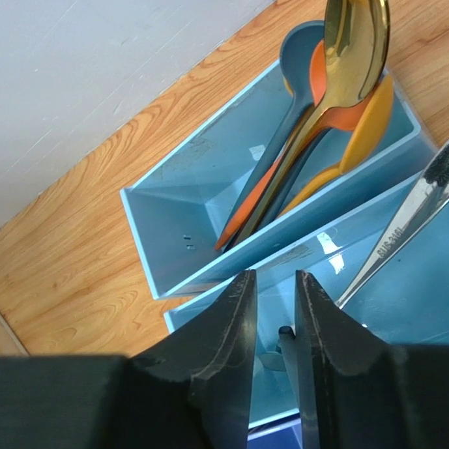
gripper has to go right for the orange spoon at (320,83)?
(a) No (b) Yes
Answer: (b)
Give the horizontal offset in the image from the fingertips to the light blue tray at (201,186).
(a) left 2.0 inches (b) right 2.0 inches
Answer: (a)
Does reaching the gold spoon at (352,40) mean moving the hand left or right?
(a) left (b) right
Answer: (b)
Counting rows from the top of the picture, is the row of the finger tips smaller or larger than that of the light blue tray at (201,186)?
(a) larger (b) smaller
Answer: (a)
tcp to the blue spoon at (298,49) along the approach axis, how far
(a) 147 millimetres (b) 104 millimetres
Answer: (b)
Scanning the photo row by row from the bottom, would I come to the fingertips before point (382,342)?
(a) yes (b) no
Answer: (b)
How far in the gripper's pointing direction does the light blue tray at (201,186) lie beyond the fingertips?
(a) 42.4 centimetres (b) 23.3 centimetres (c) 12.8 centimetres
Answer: (c)
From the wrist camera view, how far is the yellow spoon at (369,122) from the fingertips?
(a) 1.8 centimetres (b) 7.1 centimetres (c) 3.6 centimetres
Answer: (b)
